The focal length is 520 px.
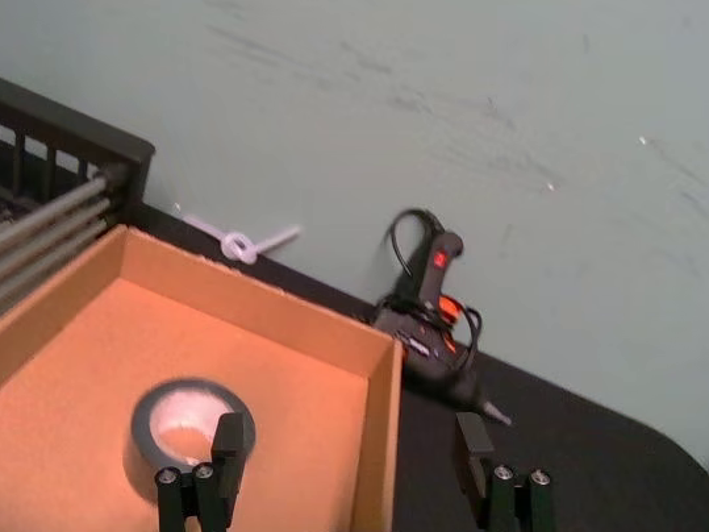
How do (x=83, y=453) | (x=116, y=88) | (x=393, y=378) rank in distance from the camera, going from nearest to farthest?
(x=83, y=453), (x=393, y=378), (x=116, y=88)

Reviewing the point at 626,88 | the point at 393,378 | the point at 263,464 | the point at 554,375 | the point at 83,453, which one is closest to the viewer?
the point at 83,453

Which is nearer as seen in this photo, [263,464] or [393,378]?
[263,464]

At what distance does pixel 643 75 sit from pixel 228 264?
31.6cm

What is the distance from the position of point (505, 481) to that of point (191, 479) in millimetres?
92

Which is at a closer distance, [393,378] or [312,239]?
[393,378]

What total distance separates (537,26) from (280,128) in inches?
7.31

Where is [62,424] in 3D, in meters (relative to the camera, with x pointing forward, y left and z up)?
(0.245, 0.143, -0.078)

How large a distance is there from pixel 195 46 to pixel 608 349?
1.295ft

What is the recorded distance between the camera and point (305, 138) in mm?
388

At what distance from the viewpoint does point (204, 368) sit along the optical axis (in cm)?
31.1

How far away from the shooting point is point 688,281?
0.387 metres

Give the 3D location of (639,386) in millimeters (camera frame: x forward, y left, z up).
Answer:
(432, -234, -99)

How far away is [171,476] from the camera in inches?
5.82

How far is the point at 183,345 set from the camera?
32.0 cm

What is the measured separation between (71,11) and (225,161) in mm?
157

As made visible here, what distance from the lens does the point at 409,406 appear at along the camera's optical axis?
13.88 inches

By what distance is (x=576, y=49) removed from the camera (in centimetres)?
33.4

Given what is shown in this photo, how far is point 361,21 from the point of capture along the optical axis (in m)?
0.348

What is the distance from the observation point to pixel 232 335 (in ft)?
1.132

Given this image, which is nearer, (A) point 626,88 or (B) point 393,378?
(B) point 393,378

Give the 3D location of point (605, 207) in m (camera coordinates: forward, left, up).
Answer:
(0.373, -0.177, 0.041)

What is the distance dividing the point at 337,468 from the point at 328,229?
19.2 centimetres
